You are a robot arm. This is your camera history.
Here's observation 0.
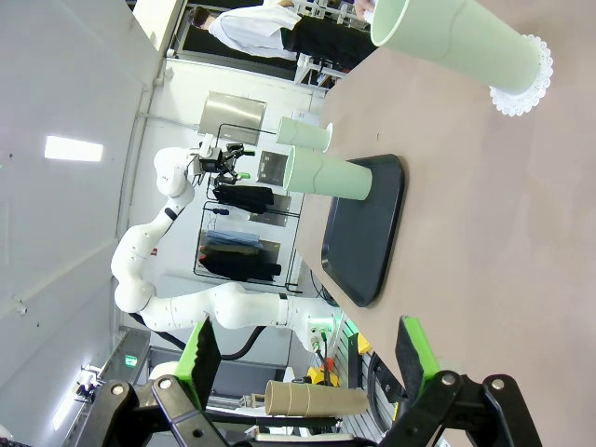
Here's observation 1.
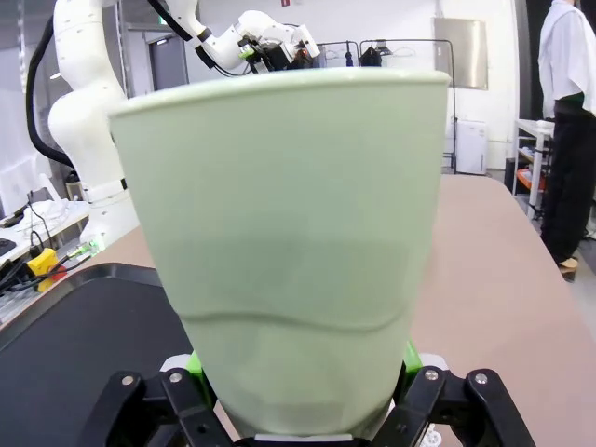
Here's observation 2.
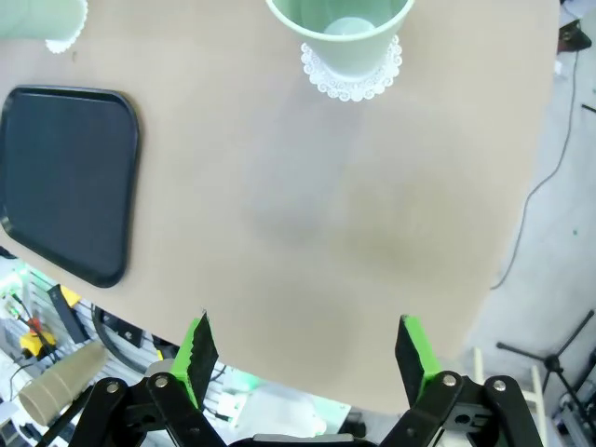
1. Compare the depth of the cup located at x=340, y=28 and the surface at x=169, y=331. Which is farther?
surface at x=169, y=331
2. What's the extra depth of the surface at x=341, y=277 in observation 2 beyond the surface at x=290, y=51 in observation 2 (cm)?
5
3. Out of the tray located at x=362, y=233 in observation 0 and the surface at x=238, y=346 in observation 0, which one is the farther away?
surface at x=238, y=346 in observation 0
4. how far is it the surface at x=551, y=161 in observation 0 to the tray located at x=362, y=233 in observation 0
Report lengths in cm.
41
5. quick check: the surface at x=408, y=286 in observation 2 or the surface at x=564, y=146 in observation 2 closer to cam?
surface at x=408, y=286 in observation 2
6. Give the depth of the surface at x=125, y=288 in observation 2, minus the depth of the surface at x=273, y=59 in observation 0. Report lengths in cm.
-380
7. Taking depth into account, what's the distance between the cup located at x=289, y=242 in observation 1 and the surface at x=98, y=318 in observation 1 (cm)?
31
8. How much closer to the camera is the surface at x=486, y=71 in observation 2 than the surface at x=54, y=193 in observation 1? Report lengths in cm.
67
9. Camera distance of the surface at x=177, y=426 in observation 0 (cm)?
8
